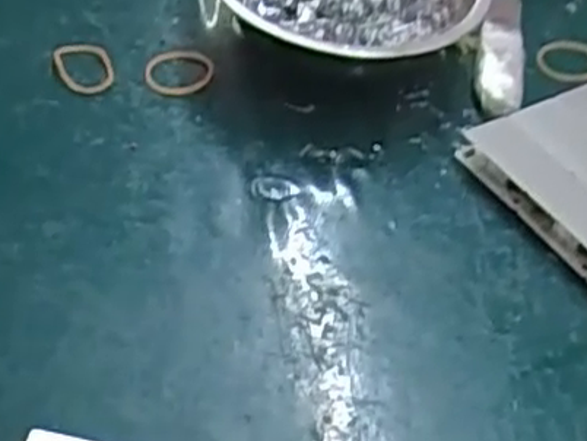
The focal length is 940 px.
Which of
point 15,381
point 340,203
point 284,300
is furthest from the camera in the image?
point 340,203

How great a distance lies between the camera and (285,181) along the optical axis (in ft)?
1.248

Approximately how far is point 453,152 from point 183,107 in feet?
0.381

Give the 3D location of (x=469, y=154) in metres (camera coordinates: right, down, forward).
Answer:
(0.072, -0.027, 0.398)

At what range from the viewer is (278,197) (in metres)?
0.374

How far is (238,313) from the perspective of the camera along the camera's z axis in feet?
1.101

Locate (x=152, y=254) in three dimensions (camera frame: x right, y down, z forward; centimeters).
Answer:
(-5.3, 1.3, 35.2)

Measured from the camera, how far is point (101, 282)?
34.2 cm

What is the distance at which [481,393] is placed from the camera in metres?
0.322

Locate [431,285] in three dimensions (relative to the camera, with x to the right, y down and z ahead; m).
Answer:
(0.051, 0.024, 0.352)

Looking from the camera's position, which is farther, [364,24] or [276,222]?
[364,24]

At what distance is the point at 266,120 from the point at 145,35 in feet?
0.260

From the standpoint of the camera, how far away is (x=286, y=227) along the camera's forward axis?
364mm

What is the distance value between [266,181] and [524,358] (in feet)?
0.395

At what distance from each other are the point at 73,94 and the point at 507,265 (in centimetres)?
19.9

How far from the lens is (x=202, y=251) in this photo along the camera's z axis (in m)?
0.355

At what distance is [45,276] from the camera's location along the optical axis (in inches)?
13.33

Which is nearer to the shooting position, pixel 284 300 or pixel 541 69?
pixel 284 300

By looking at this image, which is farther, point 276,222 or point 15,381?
point 276,222

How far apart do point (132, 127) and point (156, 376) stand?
127 mm

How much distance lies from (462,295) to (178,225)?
0.110m

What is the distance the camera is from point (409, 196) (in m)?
0.384

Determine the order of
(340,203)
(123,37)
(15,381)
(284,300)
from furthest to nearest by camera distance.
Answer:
(123,37)
(340,203)
(284,300)
(15,381)
